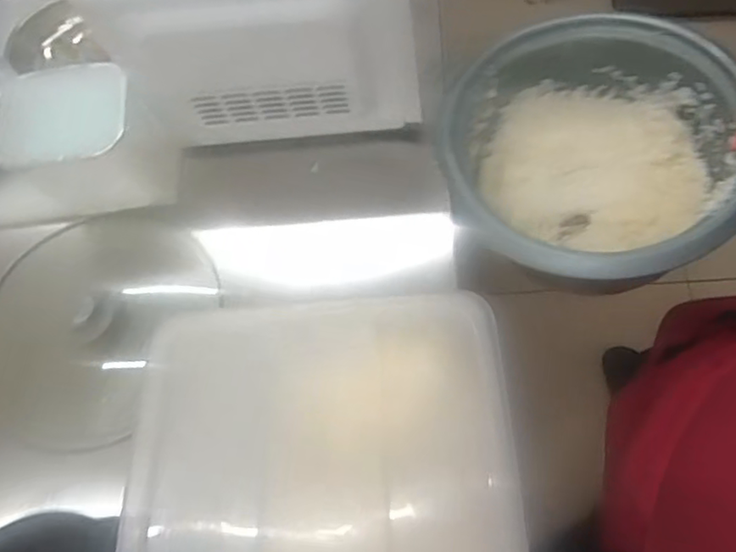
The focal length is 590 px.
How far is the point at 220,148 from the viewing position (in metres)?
0.718

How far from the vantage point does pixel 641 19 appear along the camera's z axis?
54.5 cm

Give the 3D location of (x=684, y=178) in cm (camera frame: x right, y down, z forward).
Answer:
(32.9, -10.2, 57.7)

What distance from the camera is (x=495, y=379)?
46.1 cm

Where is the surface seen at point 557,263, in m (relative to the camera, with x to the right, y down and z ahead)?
(0.156, -0.011, 0.470)

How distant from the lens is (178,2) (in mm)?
536

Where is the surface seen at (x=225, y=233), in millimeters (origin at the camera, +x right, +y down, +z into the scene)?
(-148, -47, 663)

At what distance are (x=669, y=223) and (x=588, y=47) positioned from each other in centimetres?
20.3

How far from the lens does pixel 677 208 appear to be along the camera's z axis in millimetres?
571

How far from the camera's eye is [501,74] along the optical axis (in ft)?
1.952

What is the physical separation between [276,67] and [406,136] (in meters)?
0.199

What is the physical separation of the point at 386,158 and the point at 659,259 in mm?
388

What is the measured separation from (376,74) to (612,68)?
254 mm

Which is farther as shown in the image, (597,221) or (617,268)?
(597,221)

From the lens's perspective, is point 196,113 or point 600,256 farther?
point 196,113

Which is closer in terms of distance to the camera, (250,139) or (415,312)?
(415,312)

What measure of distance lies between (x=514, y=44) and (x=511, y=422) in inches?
14.57

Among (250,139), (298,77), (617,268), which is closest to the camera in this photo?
(617,268)

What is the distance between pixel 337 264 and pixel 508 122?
0.250 meters

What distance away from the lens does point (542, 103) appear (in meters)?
0.639

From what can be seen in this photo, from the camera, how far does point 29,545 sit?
1.915ft

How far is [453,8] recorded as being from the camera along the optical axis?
175.6 centimetres

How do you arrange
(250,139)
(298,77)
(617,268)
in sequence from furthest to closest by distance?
(250,139) → (298,77) → (617,268)
